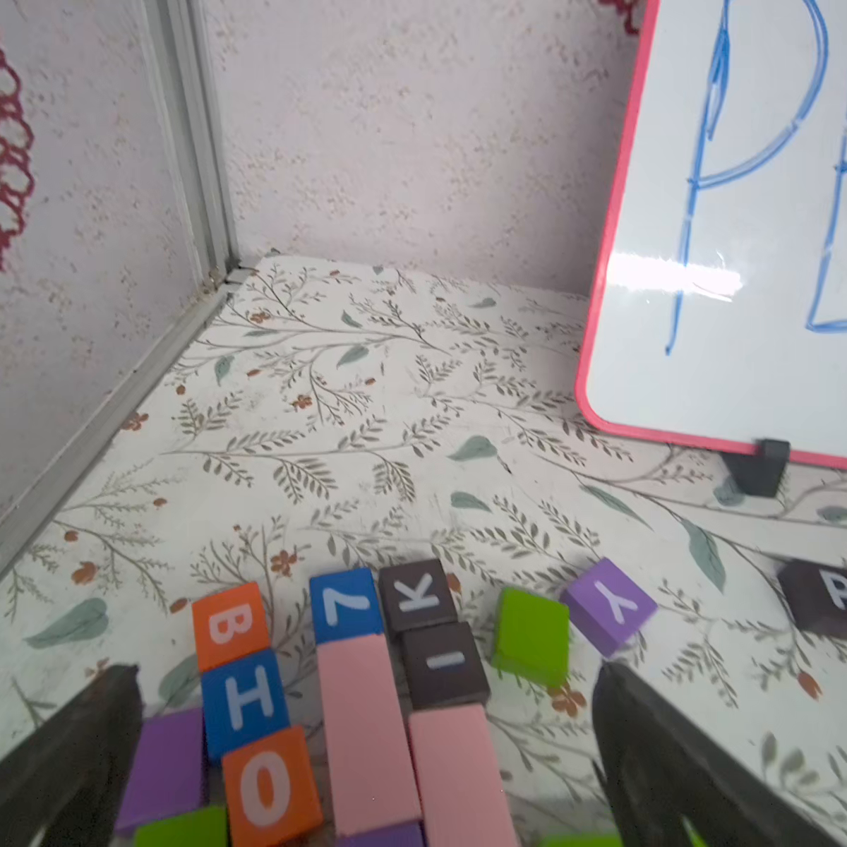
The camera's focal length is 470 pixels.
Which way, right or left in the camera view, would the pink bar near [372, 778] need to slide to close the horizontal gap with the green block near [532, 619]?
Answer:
Right.
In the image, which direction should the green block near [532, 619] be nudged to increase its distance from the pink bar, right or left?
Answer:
Right.
